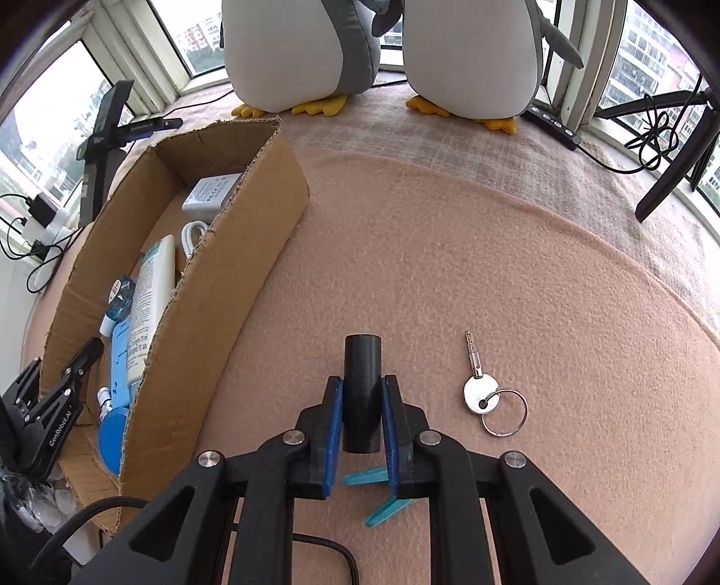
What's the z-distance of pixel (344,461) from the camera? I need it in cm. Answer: 12.7 cm.
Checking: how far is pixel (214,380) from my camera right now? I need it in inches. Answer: 5.5 in.
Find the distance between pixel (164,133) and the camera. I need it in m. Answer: 0.299 m.
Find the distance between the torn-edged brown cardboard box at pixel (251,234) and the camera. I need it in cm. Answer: 12.9 cm.
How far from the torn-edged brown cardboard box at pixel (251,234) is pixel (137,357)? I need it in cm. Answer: 10.0 cm.
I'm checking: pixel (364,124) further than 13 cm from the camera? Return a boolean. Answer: True
